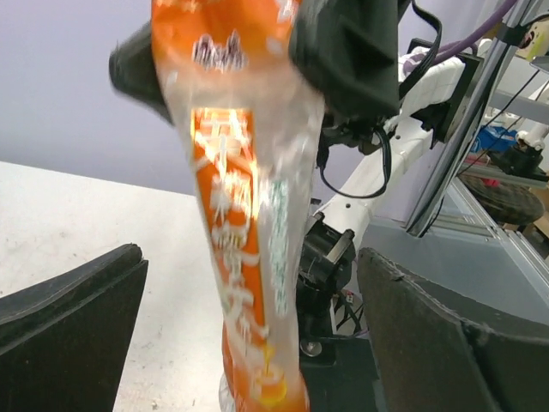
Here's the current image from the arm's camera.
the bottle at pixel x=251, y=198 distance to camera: 5 inches
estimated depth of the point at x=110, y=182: 29 inches
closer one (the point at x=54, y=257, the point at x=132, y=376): The point at x=132, y=376
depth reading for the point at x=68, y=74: 27 inches
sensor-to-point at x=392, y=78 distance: 6 inches
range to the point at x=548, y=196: 90 inches
